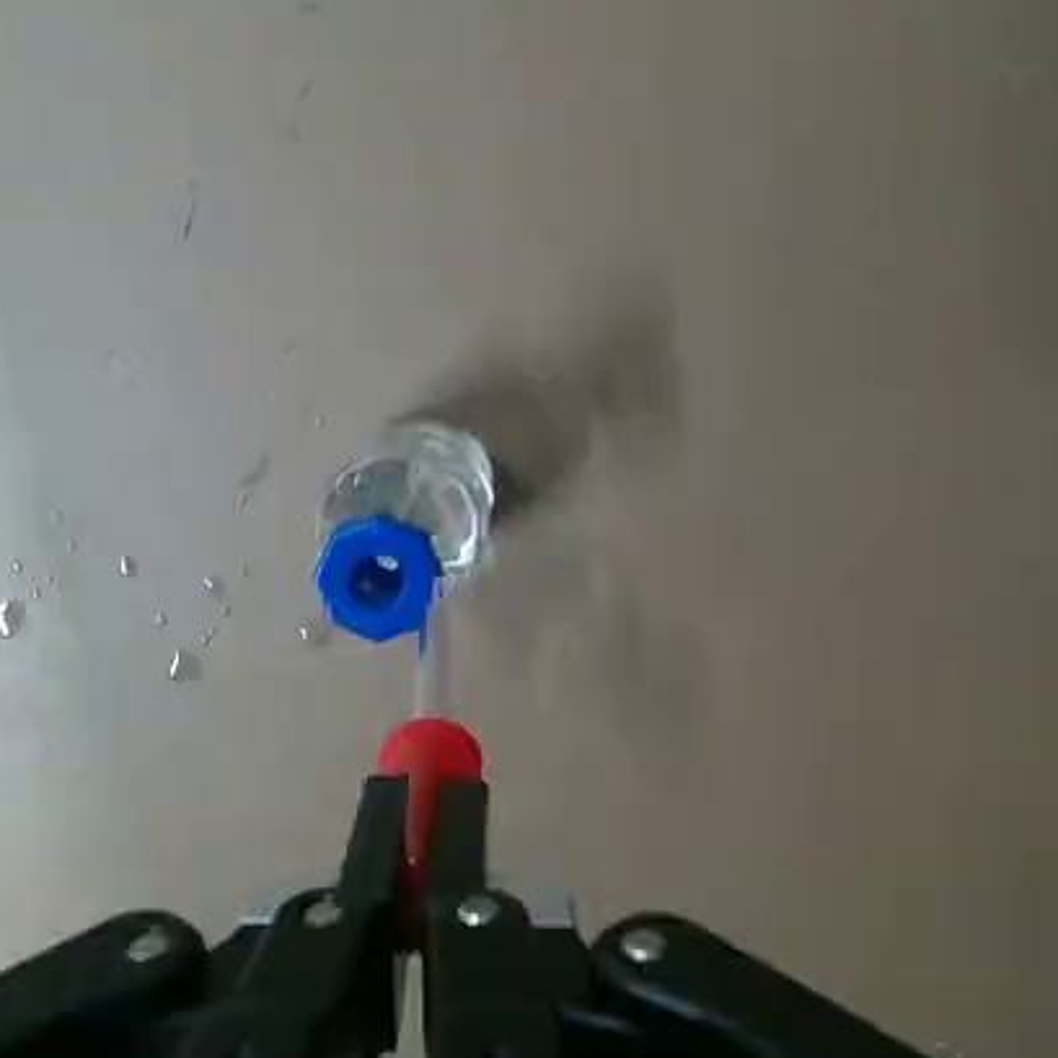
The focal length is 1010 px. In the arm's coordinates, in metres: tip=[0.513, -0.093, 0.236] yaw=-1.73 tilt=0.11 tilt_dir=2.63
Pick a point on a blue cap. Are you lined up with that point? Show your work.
Blue cap: at (381, 570)
Going straight down, the gripper lands at: (481, 525)
Error right in the image ≈ -0.028 m
Error up in the image ≈ -0.003 m
Image right, in the arm's axes = (cos(yaw), sin(yaw)) = (cos(-1.73), sin(-1.73)) = (-0.159, -0.987)
Image up, in the arm's axes = (-sin(yaw), cos(yaw)) = (0.987, -0.159)
Move = error right * image right + error up * image up = -0.028 * (-0.159, -0.987) + (-0.003) * (0.987, -0.159) = (0.001, 0.028) m
New position = tip + move = (0.513, -0.093) + (0.001, 0.028) = (0.514, -0.065) m
Length of the move = sqrt(0.001^2 + 0.028^2) = 0.028 m
Lined up (within 0.02 m)? 0.028 >= 0.02, so no
